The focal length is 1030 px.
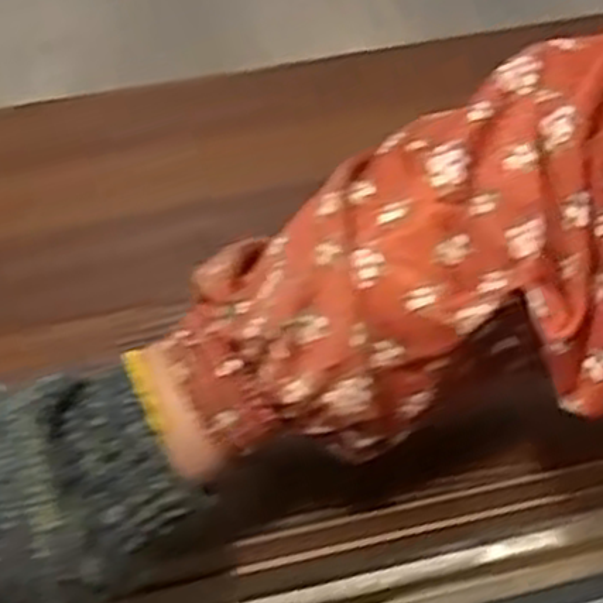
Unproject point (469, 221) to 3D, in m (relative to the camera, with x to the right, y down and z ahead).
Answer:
(0.058, -0.028, 0.353)

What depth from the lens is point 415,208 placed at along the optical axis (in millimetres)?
353

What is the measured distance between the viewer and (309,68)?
668mm

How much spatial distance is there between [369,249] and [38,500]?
0.14 meters

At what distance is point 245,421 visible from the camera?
36.5 cm

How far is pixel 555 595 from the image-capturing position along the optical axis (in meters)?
0.50

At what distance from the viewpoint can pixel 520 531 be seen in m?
0.46

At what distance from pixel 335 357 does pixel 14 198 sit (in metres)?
0.30

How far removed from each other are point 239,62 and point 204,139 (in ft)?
0.56

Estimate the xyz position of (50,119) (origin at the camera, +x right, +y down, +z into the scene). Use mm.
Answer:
(-155, -113, 638)

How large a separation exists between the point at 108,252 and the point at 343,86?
0.658 ft

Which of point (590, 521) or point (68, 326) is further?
point (68, 326)

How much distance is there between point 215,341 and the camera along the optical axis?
1.204ft

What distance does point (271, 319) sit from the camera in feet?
1.15

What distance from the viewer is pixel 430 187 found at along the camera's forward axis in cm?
35.1

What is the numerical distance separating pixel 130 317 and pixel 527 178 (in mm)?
235

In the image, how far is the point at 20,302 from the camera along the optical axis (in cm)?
53.0

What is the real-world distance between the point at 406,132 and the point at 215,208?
0.683 ft

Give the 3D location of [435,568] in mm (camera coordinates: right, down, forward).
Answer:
(58, 113, 456)
